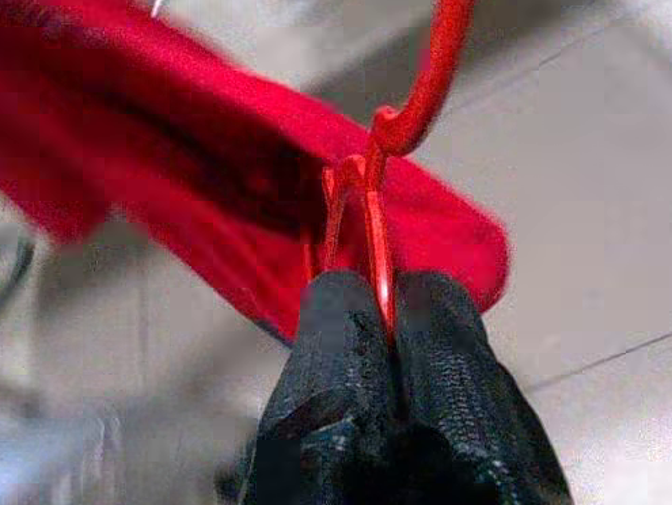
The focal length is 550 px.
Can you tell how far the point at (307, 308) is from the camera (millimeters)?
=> 80
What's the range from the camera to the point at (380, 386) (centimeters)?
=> 6.3
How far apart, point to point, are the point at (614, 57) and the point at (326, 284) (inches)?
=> 39.7
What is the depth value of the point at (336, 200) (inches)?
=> 4.9
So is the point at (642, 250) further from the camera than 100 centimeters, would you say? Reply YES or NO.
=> NO
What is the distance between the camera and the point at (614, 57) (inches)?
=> 36.0
